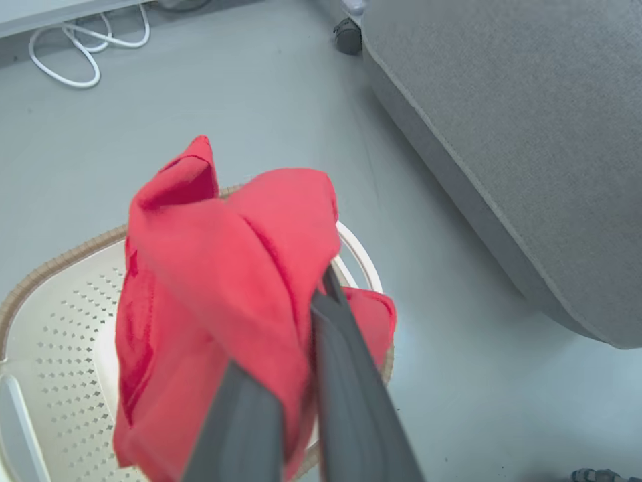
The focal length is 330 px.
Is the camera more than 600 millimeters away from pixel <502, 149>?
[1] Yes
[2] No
2
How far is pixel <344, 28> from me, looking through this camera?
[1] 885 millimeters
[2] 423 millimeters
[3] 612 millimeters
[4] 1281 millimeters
3
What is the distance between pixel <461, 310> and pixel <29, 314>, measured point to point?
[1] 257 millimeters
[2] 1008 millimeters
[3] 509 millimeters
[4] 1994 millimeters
3
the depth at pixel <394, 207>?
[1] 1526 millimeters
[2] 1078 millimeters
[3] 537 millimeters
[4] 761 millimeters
3
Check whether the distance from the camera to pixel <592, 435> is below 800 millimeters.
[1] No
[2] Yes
2
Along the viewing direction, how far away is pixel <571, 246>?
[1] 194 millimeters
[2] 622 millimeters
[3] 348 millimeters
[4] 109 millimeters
3
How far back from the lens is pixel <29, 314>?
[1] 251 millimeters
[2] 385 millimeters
1
